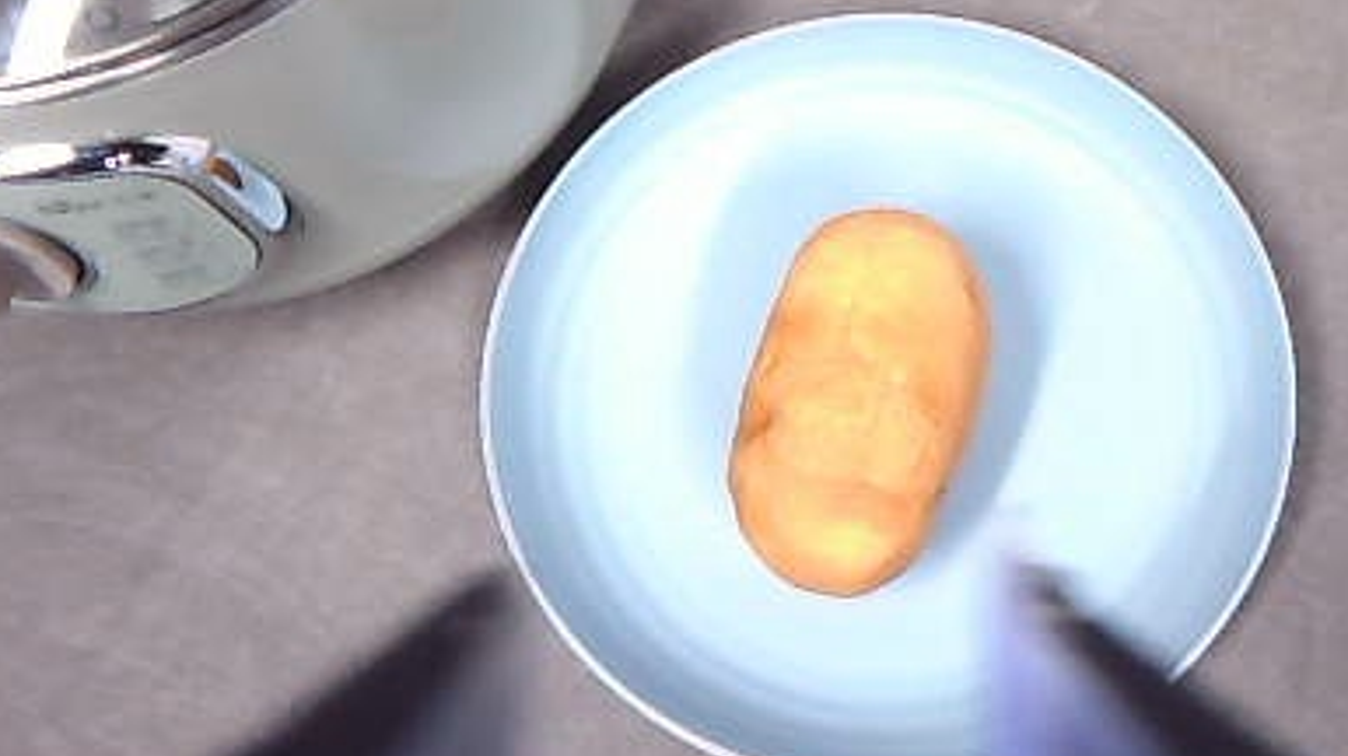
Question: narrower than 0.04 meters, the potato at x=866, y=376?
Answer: nope

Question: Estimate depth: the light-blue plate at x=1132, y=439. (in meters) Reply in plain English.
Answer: Along the camera's viewing axis, the light-blue plate at x=1132, y=439 is 0.401 meters out.

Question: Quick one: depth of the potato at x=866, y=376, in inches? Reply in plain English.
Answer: In this image, the depth of the potato at x=866, y=376 is roughly 14.0 inches.

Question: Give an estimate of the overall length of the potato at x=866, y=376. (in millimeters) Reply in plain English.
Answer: Taking its longest dimension, the potato at x=866, y=376 measures about 91 millimeters.

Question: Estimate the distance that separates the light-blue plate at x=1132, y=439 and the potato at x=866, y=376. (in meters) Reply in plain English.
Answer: The vector from the light-blue plate at x=1132, y=439 to the potato at x=866, y=376 has a length of 0.085 meters.

